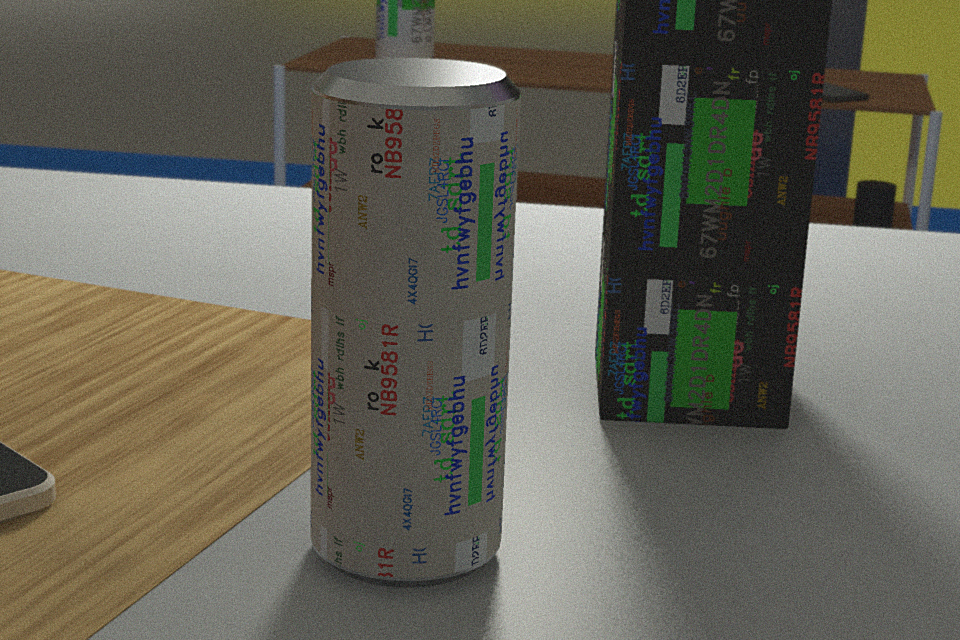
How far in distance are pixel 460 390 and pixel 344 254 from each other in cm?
4.6

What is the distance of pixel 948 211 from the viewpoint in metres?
4.771

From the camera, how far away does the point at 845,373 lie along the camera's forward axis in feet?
1.961

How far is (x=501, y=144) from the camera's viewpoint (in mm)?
392

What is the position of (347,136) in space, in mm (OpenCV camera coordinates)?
(-32, -45, 385)

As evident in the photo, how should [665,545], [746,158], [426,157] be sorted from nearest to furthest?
[426,157] → [665,545] → [746,158]

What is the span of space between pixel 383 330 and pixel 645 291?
15.4 centimetres

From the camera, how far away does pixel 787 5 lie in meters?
0.497

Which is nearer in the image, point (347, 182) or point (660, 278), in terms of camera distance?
point (347, 182)

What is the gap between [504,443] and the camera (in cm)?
42.8

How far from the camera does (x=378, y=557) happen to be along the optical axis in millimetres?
415

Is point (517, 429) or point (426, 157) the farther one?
point (517, 429)

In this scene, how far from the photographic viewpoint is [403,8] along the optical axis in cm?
213.6

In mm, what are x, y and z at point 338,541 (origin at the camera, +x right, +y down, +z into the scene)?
(-38, 59, 420)

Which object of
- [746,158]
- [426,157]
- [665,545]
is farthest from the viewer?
[746,158]

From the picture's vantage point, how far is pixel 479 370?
0.406 m

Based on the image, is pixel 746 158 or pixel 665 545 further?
pixel 746 158

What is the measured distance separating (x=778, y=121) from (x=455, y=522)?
0.181 m

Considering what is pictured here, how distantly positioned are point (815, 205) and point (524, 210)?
155.6cm

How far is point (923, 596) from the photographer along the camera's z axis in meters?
0.428

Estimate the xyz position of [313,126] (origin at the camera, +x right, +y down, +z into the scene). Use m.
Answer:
(-0.042, -0.049, 0.399)

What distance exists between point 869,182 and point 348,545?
1.799m

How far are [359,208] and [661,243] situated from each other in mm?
161
